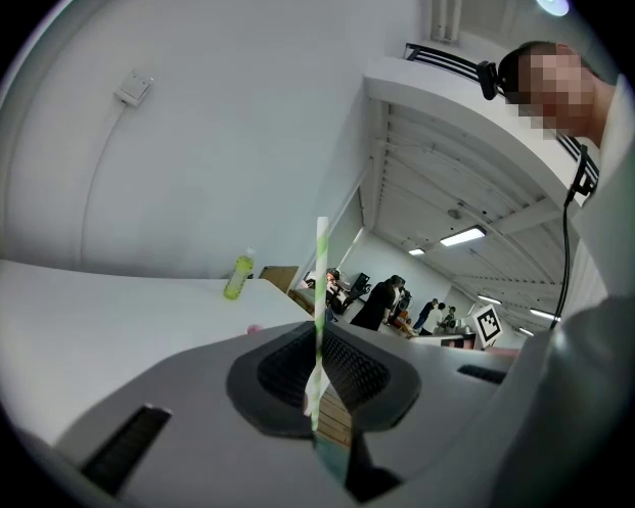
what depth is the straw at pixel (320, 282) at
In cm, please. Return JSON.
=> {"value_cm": 10.5}
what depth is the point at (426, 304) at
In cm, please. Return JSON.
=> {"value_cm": 437.3}
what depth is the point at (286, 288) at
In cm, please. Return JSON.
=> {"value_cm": 165.6}
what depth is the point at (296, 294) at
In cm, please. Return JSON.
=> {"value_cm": 151.3}
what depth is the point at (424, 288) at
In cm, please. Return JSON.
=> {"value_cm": 442.2}
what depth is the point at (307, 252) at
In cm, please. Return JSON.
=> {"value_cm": 171.5}
